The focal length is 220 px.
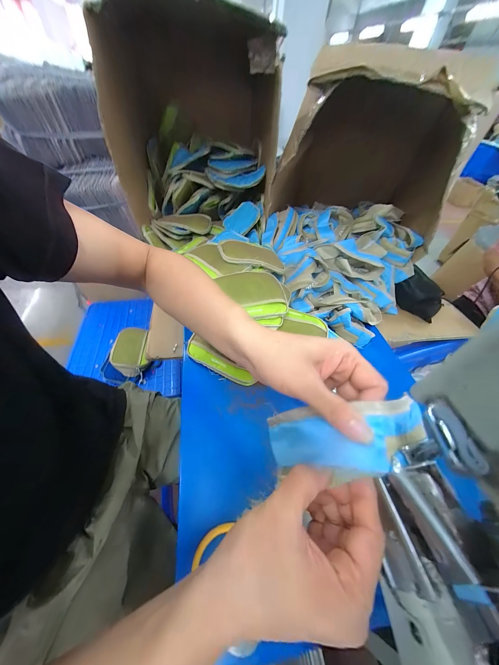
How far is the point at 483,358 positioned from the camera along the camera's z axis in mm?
99

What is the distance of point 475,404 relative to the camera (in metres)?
0.105

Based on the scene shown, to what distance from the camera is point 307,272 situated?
0.636 m

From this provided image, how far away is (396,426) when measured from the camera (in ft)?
0.595

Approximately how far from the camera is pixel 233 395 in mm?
482

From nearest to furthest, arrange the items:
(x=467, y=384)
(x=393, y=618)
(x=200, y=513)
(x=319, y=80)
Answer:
1. (x=467, y=384)
2. (x=393, y=618)
3. (x=200, y=513)
4. (x=319, y=80)

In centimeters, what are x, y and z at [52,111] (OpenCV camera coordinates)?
(-75.0, -84.2, 83.4)

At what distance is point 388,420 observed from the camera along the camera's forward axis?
0.178 m

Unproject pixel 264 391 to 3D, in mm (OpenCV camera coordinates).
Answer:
(34, 130, 486)

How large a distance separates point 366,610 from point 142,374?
84.6cm

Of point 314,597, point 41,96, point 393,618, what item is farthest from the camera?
point 41,96

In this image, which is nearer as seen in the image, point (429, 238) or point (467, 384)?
point (467, 384)

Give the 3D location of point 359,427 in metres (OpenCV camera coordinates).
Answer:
(0.086, 0.074, 0.171)

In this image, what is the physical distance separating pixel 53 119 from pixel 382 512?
1453mm

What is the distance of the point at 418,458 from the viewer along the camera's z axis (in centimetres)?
16.7

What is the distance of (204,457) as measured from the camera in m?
0.429

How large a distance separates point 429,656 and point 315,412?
15.4cm

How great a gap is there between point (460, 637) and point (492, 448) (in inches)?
5.08

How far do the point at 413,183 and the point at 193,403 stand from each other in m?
1.268

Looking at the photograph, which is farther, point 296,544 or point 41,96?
point 41,96

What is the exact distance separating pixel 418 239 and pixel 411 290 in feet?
0.542

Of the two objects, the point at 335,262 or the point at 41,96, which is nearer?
the point at 335,262

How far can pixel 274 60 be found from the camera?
0.518 metres
